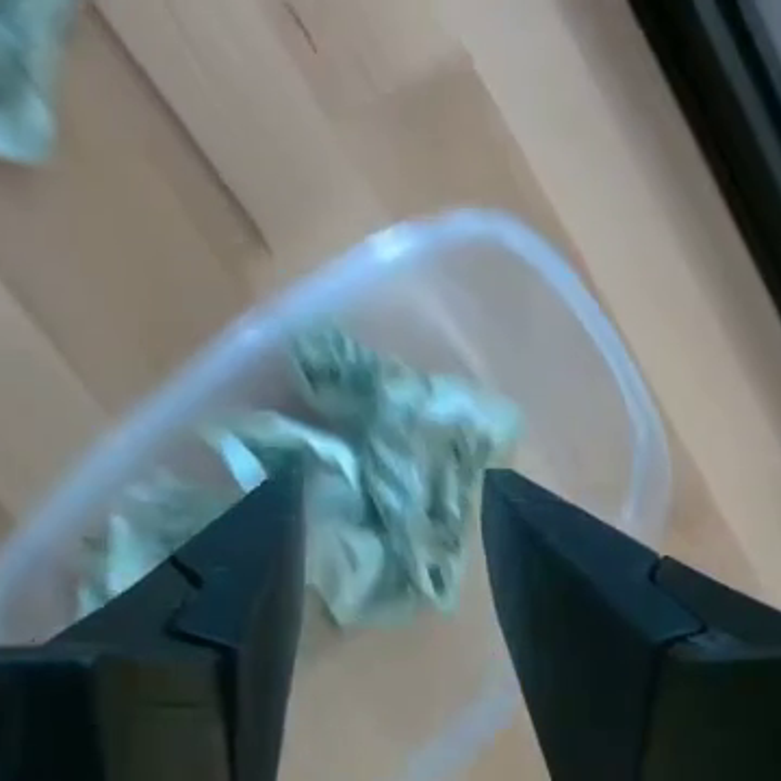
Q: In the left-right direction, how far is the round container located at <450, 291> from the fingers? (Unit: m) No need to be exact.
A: Something like 0.02 m right.
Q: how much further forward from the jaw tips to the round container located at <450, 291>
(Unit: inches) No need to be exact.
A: About 4 in along the axis.
